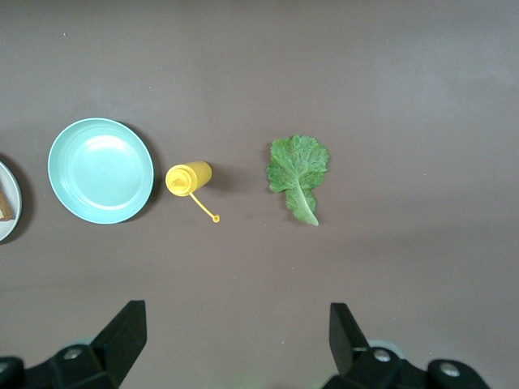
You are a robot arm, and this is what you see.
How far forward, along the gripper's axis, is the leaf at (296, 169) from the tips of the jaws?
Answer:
428 mm
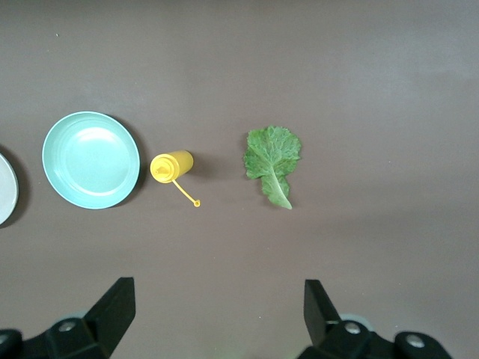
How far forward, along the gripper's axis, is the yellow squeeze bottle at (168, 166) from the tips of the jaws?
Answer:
303 mm
